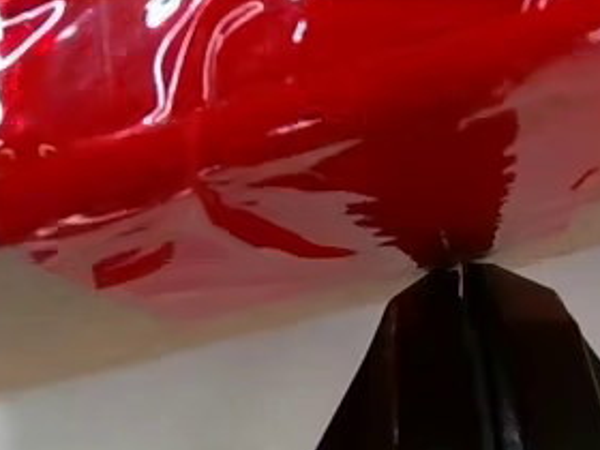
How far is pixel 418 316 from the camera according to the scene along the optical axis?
79mm

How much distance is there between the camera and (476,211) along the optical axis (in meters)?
0.07

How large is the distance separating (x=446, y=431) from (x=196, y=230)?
0.080ft

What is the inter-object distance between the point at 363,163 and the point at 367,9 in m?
0.01

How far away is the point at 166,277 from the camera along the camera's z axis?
0.234 ft

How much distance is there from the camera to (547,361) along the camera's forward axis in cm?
6.9

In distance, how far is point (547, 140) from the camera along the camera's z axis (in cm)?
6.1

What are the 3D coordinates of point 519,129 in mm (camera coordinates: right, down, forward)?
(16, -7, 60)

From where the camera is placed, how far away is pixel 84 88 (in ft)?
0.19

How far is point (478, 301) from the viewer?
7.9 cm

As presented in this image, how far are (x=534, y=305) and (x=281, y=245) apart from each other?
0.96 inches

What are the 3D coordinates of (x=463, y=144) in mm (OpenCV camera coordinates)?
(12, -6, 60)

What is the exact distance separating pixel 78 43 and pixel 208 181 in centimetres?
1.2

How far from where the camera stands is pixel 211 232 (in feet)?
0.21

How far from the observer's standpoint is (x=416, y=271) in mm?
90

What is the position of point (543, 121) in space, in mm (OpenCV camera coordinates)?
(17, -8, 59)
